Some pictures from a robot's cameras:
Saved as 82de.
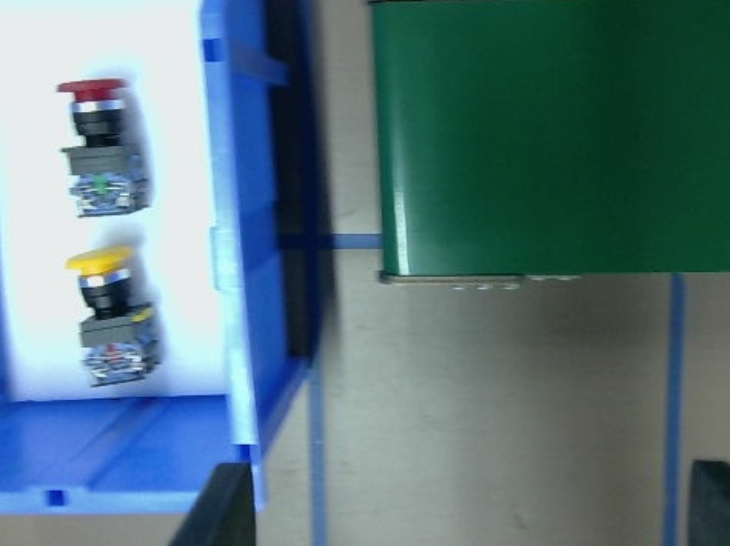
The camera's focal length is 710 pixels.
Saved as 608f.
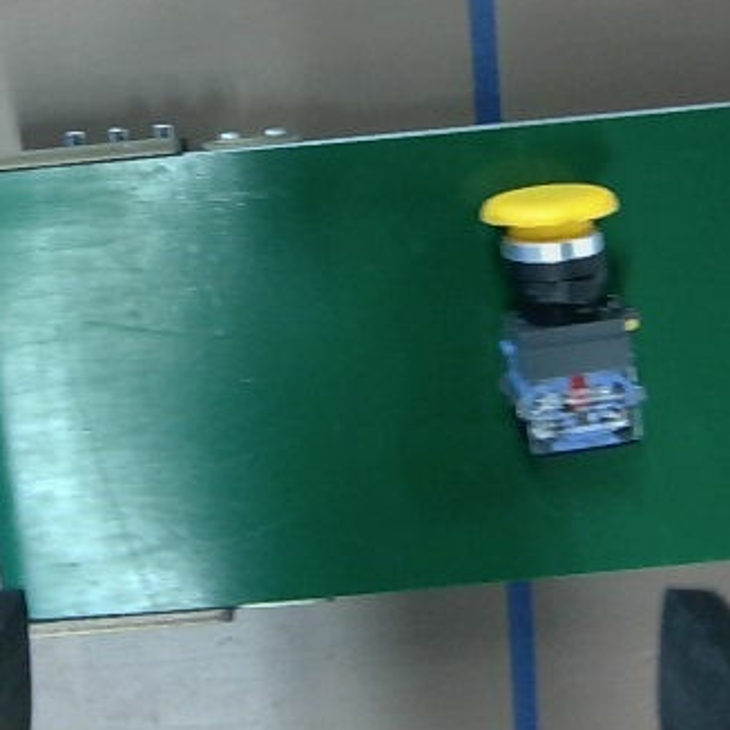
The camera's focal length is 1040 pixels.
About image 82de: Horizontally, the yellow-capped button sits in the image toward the left.
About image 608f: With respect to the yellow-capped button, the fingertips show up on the left side of the frame.
